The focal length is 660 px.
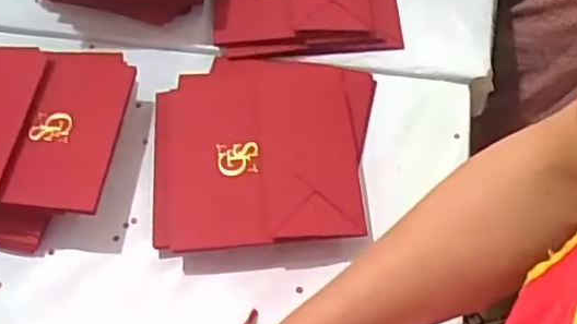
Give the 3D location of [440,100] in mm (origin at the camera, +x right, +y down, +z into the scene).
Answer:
(127, -51, 560)

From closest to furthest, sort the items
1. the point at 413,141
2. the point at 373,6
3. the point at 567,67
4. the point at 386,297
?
the point at 386,297, the point at 413,141, the point at 373,6, the point at 567,67

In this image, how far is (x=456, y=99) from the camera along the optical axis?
561mm

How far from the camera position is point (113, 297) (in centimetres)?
47.7

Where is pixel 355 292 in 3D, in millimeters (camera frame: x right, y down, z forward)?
(34, 67, 341)

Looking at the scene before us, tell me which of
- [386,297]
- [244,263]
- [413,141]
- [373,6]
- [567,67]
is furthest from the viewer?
[567,67]

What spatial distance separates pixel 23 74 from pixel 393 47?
0.313 meters

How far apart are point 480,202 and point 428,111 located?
0.733 ft

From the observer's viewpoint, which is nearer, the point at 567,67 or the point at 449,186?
the point at 449,186

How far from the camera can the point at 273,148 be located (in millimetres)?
506

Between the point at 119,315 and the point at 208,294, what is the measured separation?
0.065m

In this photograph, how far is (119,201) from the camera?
51.6 centimetres

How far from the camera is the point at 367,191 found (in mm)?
506

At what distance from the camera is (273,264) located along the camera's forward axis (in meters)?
0.482

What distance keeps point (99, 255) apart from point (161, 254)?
0.047 meters

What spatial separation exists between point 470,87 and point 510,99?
23.6 cm

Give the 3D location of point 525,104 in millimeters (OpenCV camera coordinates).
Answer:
(269, -66, 767)

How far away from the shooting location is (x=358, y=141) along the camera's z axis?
527 millimetres

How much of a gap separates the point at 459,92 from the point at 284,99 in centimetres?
15.0

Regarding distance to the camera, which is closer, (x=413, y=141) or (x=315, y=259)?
(x=315, y=259)

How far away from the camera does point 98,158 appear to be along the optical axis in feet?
1.593

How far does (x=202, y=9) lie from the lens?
0.589 m

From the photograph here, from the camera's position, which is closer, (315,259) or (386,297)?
(386,297)
